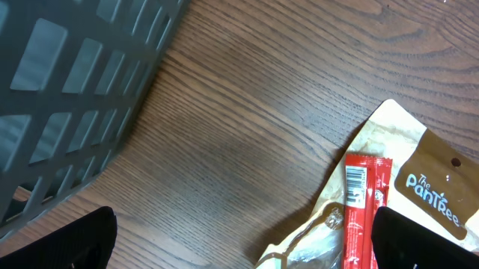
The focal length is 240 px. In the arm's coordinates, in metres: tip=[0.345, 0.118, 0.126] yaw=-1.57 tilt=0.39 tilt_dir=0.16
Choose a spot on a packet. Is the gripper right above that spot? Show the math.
Packet: pixel (432, 195)
Where the gripper would land: (249, 161)
Offset right in the picture ≈ 0.150 m
Offset up in the picture ≈ -0.021 m
Picture right, in the arm's axes = (cos(yaw), sin(yaw)) = (cos(-1.57), sin(-1.57)) = (0.001, -1.000)
Picture up, in the arm's axes = (-sin(yaw), cos(yaw)) = (1.000, 0.001)
Move = offset right × picture right + offset up × picture up = 0.150 × (0.001, -1.000) + (-0.021) × (1.000, 0.001) = (-0.021, -0.150) m
New position = tip + move = (0.345, 0.118) + (-0.021, -0.150) = (0.324, -0.032) m
Length of the move = √((-0.021)² + (-0.150)²) = 0.151 m
Lined up (within 0.02 m)? 0.151 ≥ 0.02, so no
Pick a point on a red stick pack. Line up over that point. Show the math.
Red stick pack: pixel (368, 168)
Where the gripper would land: (249, 161)
Offset right in the picture ≈ 0.096 m
Offset up in the picture ≈ 0.001 m
Picture right, in the arm's axes = (cos(yaw), sin(yaw)) = (cos(-1.57), sin(-1.57)) = (0.001, -1.000)
Picture up, in the arm's axes = (-sin(yaw), cos(yaw)) = (1.000, 0.001)
Move = offset right × picture right + offset up × picture up = 0.096 × (0.001, -1.000) + 0.001 × (1.000, 0.001) = (0.001, -0.096) m
New position = tip + move = (0.345, 0.118) + (0.001, -0.096) = (0.346, 0.022) m
Length of the move = √(0.001² + (-0.096)²) = 0.096 m
Lined up before moving (within 0.02 m)? 0.096 ≥ 0.02, so no
